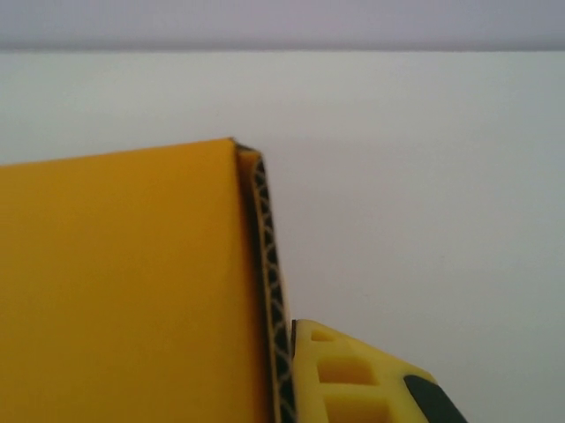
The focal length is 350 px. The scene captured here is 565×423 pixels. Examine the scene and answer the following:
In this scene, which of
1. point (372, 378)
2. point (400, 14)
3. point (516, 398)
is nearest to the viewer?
point (372, 378)

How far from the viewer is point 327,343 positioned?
76 millimetres

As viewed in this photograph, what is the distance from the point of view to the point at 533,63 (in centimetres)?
37.3

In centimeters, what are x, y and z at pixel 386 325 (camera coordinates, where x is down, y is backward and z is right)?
(7.7, -23.0, 6.8)

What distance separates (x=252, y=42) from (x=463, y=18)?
22.8 cm

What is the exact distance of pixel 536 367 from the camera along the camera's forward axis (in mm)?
214

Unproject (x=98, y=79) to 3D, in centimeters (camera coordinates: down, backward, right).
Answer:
(-14.6, -38.0, -20.7)

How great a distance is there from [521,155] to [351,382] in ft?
1.039

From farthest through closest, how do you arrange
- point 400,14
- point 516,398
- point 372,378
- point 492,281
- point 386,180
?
1. point 400,14
2. point 386,180
3. point 492,281
4. point 516,398
5. point 372,378

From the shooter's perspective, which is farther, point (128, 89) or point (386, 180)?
point (128, 89)

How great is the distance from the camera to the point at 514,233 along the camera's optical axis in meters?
0.265

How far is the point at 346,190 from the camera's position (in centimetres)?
29.0

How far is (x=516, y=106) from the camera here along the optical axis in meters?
0.339

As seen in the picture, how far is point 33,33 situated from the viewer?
40.0 cm

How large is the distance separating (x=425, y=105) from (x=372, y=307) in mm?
218

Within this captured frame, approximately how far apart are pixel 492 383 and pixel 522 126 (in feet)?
0.788

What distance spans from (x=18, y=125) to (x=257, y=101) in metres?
0.243

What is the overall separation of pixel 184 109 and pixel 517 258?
0.323 meters

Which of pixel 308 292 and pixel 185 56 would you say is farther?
pixel 185 56

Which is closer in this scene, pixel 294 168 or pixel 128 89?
pixel 294 168

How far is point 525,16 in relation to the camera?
35.3cm

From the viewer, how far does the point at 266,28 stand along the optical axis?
0.379 meters

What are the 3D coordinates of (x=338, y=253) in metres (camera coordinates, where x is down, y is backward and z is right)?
(0.032, -0.260, 0.041)
